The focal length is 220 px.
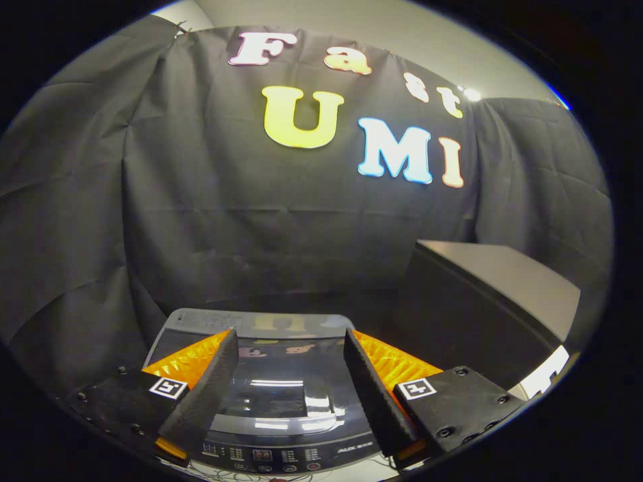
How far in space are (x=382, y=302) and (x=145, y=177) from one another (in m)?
1.150

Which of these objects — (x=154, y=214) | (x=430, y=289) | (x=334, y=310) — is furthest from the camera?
(x=334, y=310)

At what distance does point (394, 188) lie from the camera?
34.36 inches

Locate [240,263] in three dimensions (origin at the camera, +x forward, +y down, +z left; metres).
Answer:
(0.768, 0.094, 0.300)

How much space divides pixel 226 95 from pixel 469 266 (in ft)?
2.864

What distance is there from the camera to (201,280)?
688 mm

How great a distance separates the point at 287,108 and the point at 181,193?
0.523 m

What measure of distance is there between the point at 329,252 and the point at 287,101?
710mm

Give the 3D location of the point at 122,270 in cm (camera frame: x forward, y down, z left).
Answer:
(44.6, 9.3, 59.0)

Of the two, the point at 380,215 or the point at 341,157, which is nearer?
the point at 341,157

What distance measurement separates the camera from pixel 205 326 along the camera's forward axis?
308mm

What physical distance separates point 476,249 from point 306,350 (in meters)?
0.378

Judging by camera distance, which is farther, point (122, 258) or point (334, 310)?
point (334, 310)

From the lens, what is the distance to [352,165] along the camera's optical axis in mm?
805

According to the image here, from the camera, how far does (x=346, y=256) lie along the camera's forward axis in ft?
2.924

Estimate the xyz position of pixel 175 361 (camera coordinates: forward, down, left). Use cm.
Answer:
(7.8, 7.2, 7.4)

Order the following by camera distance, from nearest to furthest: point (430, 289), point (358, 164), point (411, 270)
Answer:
point (430, 289) → point (411, 270) → point (358, 164)

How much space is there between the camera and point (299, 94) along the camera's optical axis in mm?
668

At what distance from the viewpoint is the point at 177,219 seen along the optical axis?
0.590 metres

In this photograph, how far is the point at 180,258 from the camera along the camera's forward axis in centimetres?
62.3

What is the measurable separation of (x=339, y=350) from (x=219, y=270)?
56.1 centimetres

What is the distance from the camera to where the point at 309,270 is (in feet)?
2.824
